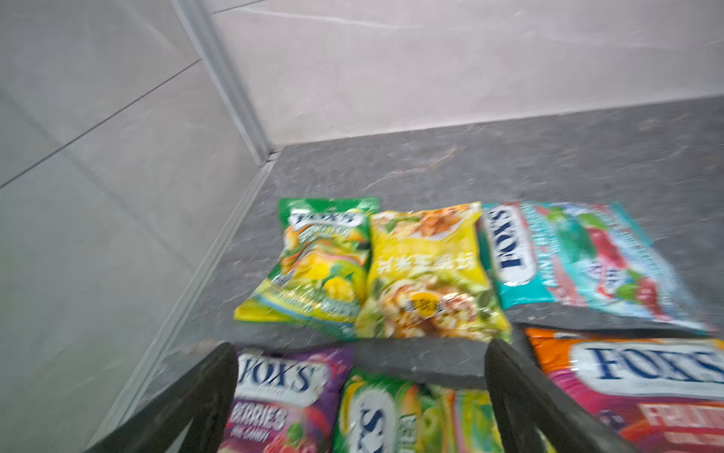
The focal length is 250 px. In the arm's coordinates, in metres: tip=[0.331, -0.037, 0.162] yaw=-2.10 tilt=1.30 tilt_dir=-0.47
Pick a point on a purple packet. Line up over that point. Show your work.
Purple packet: pixel (285, 404)
Spot straight below the gripper: (392, 429)
Gap right in the image ≈ -0.081 m
Gap up in the image ≈ 0.016 m
Image right, in the arm's axes = (cos(yaw), sin(yaw)) = (cos(-2.10), sin(-2.10)) = (-0.505, -0.863)
Image up, in the arm's axes = (-sin(yaw), cos(yaw)) = (0.863, -0.505)
Move = gap right × image right + gap up × image up = -0.081 × (-0.505, -0.863) + 0.016 × (0.863, -0.505) = (0.055, 0.062) m
Goal = tip + move = (0.331, -0.037) + (0.055, 0.062) = (0.386, 0.025) m
Length of the move = √(0.055² + 0.062²) = 0.083 m
Lined up already (within 0.02 m)? 0.083 ≥ 0.02, so no
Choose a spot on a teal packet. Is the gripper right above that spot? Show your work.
Teal packet: pixel (569, 253)
Spot straight below the gripper: (392, 429)
Gap right in the image ≈ 0.172 m
Gap up in the image ≈ 0.108 m
Image right, in the arm's axes = (cos(yaw), sin(yaw)) = (cos(-2.10), sin(-2.10)) = (-0.505, -0.863)
Image up, in the arm's axes = (-sin(yaw), cos(yaw)) = (0.863, -0.505)
Move = gap right × image right + gap up × image up = 0.172 × (-0.505, -0.863) + 0.108 × (0.863, -0.505) = (0.006, -0.203) m
Goal = tip + move = (0.331, -0.037) + (0.006, -0.203) = (0.337, -0.240) m
Length of the move = √(0.006² + (-0.203)²) = 0.203 m
Lined up (within 0.02 m)? 0.203 ≥ 0.02, so no
